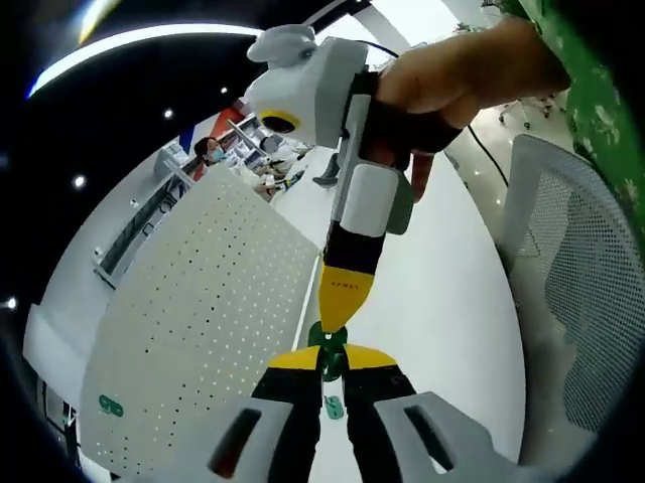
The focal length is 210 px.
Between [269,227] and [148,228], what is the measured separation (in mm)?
2682

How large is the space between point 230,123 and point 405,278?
3740 mm

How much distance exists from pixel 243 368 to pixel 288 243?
31.5 centimetres

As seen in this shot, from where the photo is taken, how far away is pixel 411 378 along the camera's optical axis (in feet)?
0.77

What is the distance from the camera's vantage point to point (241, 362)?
0.33 metres

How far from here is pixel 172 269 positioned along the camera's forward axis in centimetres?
29.0

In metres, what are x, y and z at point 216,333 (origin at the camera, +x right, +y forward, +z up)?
(-0.195, 0.313, -0.152)

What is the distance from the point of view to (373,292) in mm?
386

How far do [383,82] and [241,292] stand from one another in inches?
15.68

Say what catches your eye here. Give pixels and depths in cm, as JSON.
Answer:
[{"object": "green hook", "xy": [330, 340], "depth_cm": 12.1}]

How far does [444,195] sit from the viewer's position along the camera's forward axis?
15.65 inches

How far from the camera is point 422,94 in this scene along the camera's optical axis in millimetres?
77

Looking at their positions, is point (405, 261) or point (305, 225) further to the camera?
point (305, 225)

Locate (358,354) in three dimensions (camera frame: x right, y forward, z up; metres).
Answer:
(0.014, 0.087, -0.049)

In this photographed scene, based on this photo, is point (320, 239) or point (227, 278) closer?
point (227, 278)

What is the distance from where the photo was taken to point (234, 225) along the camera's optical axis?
419 mm

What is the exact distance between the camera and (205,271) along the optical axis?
0.34 m

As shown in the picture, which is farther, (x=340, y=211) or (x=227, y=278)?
(x=227, y=278)
